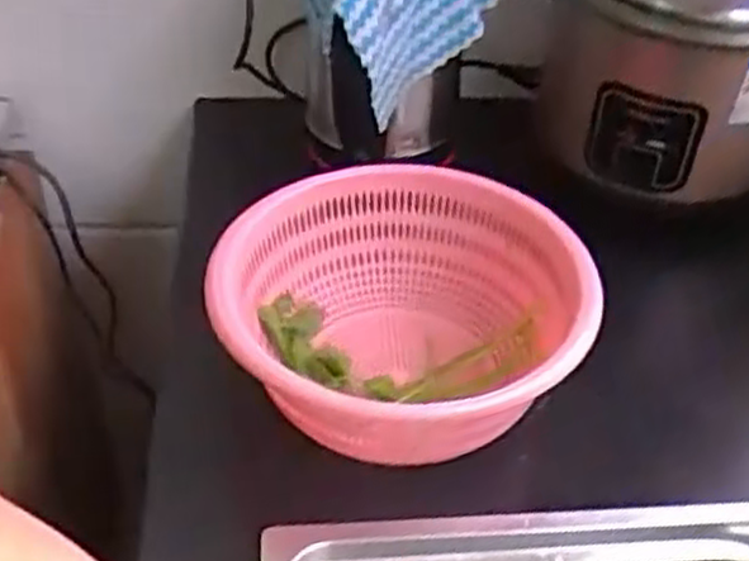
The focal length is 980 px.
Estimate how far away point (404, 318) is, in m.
0.628
